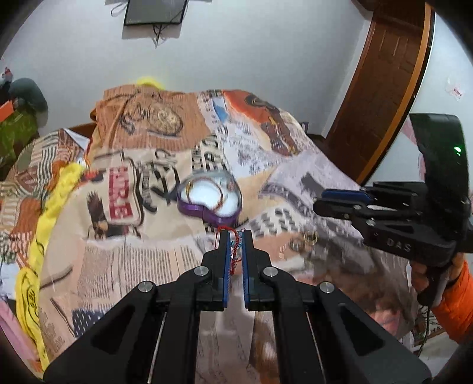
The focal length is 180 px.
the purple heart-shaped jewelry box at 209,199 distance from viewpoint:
27.1 centimeters
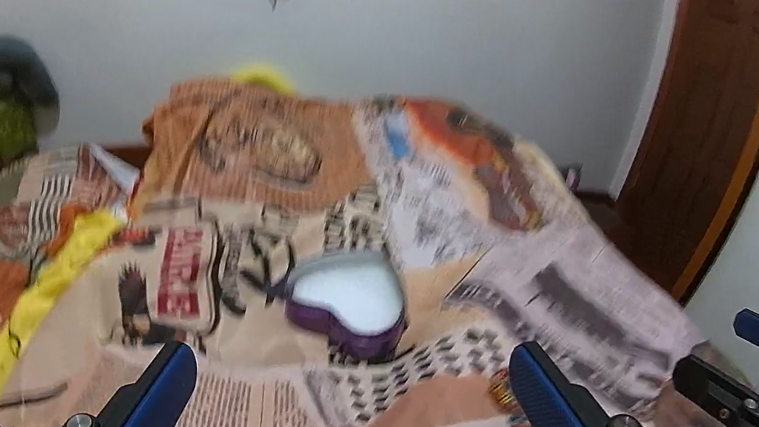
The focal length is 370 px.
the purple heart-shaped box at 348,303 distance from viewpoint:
29.4 centimeters
